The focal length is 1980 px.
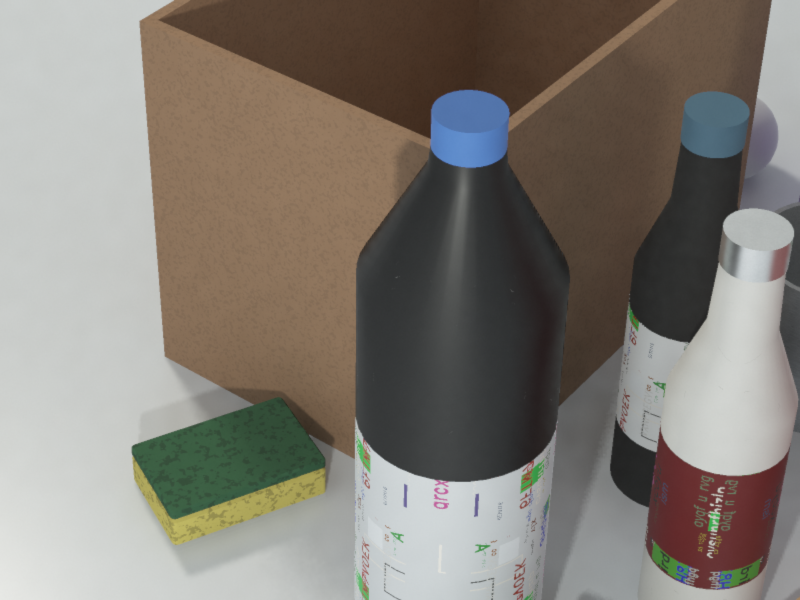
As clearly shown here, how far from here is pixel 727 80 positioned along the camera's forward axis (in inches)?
43.71

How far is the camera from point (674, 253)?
37.23 inches

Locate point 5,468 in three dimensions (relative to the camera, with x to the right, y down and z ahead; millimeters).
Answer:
(-209, 89, 1053)

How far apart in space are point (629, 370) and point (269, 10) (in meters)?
0.274

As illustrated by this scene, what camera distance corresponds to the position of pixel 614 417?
1092 mm

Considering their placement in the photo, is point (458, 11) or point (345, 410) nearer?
point (345, 410)

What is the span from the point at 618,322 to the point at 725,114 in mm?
233

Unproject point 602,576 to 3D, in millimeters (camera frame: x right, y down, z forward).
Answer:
(102, 139, 1000)

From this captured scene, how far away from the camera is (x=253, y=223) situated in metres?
1.013

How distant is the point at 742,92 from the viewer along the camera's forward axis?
1.136m

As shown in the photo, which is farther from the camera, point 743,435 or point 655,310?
point 655,310

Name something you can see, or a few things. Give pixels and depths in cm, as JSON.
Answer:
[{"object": "sponge", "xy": [228, 470], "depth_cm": 101.8}]

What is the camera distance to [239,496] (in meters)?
1.010

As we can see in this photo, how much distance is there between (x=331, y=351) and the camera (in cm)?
102.7

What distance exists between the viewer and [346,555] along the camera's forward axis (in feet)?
3.306

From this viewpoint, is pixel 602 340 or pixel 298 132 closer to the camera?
pixel 298 132

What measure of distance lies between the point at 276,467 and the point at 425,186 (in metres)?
0.285

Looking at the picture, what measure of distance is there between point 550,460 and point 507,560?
0.049 meters
